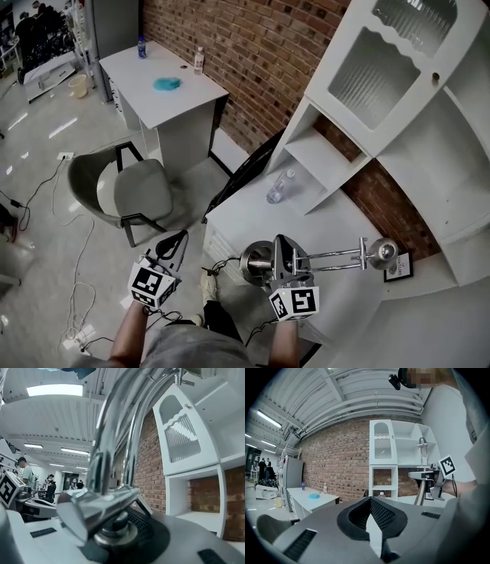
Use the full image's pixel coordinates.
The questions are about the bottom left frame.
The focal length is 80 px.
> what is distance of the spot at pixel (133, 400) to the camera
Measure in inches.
52.4 inches.
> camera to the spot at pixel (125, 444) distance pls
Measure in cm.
235.7 centimeters.
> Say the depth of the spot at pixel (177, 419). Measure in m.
0.356 meters.
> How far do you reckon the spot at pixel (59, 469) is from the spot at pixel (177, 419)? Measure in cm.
521.2 centimeters.
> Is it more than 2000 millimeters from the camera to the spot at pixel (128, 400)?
No.
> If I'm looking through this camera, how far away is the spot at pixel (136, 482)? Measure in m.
1.364 meters.
